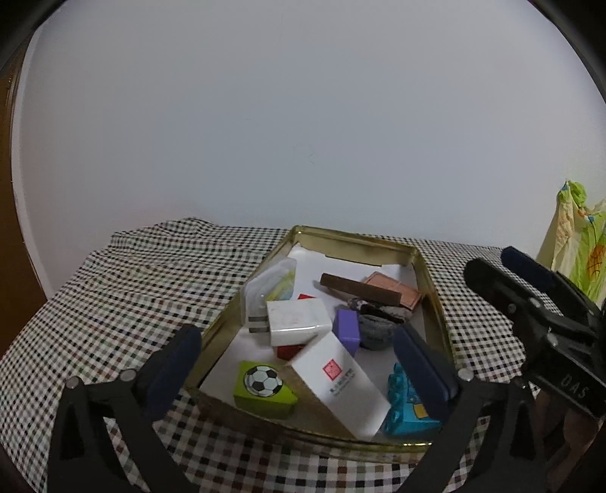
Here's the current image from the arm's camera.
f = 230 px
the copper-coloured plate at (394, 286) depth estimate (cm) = 25.0
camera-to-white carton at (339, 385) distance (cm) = 12.4
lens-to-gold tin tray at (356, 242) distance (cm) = 34.0
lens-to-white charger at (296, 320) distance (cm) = 16.6
